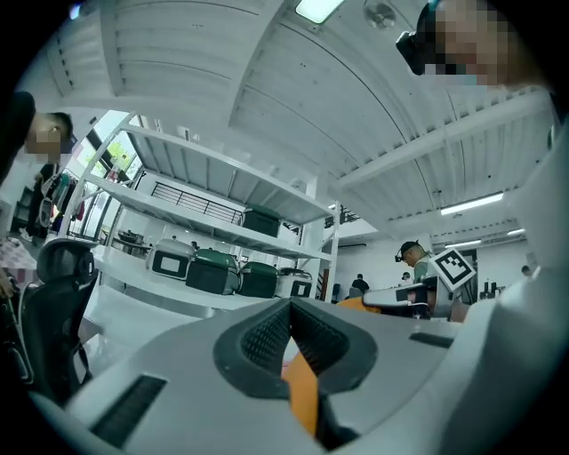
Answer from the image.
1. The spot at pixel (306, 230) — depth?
about 1.67m
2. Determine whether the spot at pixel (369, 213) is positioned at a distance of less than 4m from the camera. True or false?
true
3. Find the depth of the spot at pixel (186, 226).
about 1.06m
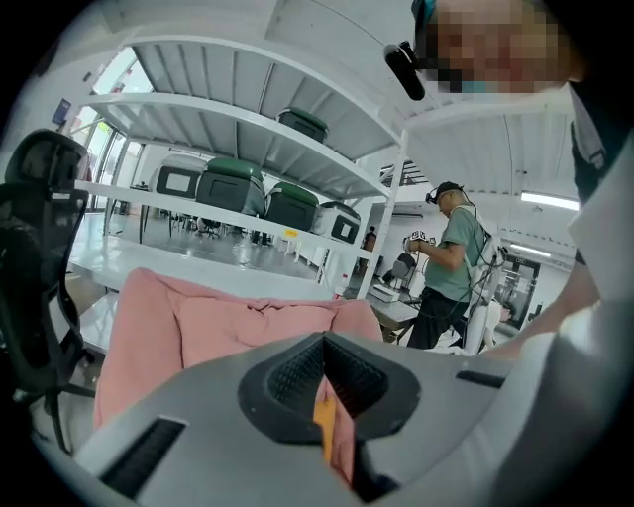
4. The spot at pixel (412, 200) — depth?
about 3.08m
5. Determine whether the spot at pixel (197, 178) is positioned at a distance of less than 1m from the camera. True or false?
true
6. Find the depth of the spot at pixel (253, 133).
about 0.57m
